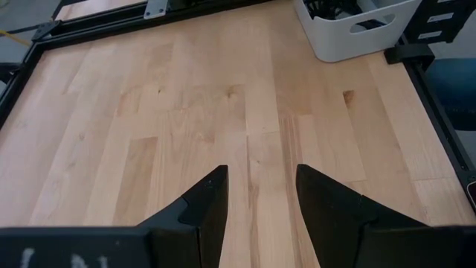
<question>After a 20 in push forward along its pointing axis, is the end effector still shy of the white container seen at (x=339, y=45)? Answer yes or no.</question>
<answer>no</answer>
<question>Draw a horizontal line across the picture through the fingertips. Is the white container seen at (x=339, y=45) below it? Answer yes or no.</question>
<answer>no</answer>
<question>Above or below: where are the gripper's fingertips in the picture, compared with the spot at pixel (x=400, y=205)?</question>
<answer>above</answer>
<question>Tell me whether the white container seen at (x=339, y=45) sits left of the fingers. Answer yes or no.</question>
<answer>no</answer>
